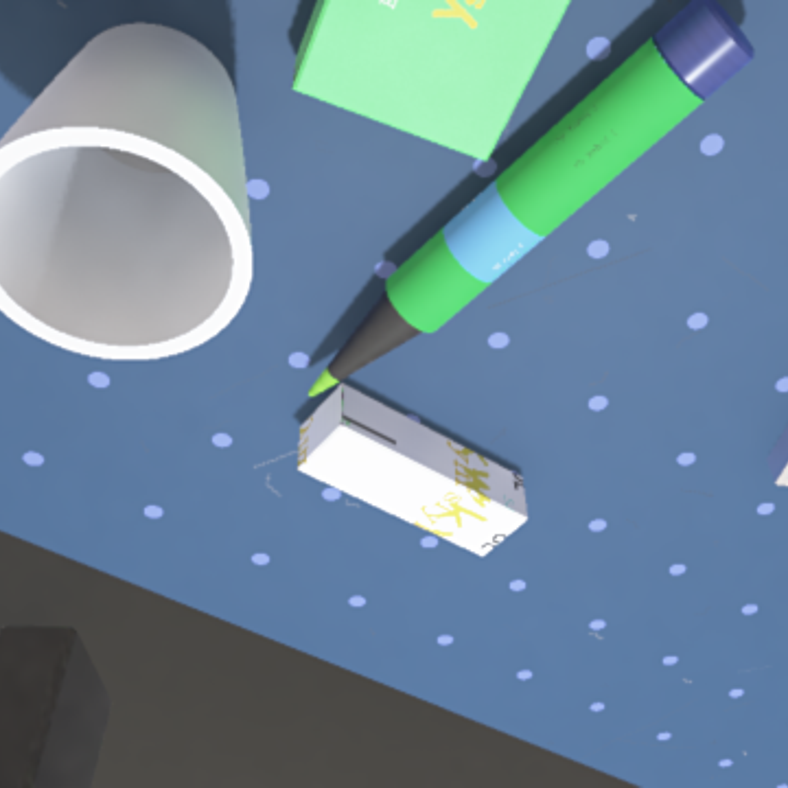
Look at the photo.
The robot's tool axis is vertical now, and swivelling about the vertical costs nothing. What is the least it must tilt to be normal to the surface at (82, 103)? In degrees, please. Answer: 83
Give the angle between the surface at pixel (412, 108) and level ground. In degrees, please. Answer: 0
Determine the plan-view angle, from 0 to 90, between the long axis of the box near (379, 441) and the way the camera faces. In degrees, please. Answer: 53
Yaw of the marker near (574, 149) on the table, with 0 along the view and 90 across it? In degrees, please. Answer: 42
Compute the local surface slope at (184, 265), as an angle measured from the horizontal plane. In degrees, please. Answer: 82
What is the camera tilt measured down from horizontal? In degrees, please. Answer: 47
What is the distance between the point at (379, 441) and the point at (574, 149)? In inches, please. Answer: 4.1
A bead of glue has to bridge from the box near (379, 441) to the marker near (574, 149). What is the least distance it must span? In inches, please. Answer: 0.3
